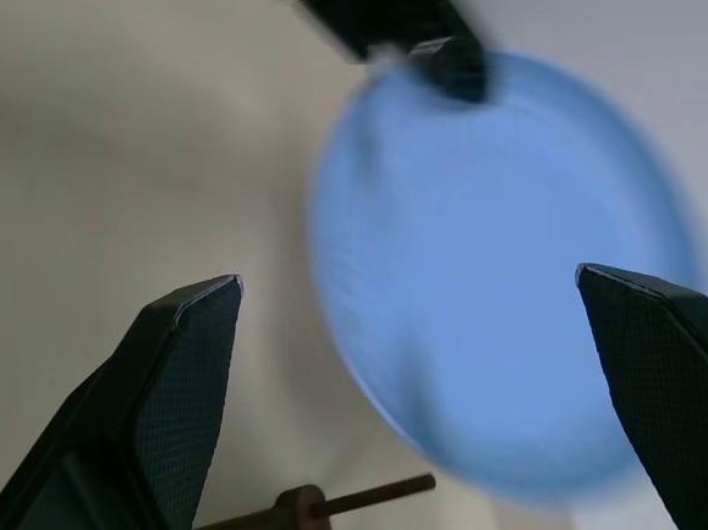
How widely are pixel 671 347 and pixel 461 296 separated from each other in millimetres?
127

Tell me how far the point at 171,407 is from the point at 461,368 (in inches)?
5.47

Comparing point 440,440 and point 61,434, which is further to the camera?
point 440,440

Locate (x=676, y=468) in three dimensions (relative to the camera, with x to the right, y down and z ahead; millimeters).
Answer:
(48, 31, 71)

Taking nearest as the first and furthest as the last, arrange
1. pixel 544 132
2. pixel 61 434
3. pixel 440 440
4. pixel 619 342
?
pixel 61 434
pixel 619 342
pixel 440 440
pixel 544 132

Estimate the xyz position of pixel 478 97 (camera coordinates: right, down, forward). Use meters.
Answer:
(0.053, -0.072, 0.204)

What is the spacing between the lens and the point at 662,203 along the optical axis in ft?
0.774

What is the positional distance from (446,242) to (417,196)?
0.077ft

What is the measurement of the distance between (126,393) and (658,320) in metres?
0.078

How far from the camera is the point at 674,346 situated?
0.071m

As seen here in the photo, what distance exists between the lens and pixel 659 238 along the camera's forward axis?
232 millimetres

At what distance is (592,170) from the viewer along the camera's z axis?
0.235m

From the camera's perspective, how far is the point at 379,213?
7.75 inches

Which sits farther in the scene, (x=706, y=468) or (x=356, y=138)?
(x=356, y=138)

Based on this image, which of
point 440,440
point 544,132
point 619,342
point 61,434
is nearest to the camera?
point 61,434

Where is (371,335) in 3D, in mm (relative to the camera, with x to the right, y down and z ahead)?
(6, 25, 174)

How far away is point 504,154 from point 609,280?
147 mm

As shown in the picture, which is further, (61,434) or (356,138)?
(356,138)

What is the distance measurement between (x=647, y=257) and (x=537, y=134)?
8.0 centimetres

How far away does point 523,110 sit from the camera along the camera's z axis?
221 millimetres

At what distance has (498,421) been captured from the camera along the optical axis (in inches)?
7.14

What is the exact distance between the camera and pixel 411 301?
190 mm

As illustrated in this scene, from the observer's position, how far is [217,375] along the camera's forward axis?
87 mm
